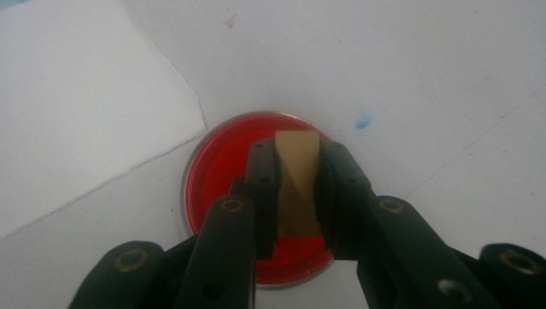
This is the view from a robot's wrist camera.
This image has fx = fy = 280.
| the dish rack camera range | no dish rack in this image |
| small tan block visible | yes |
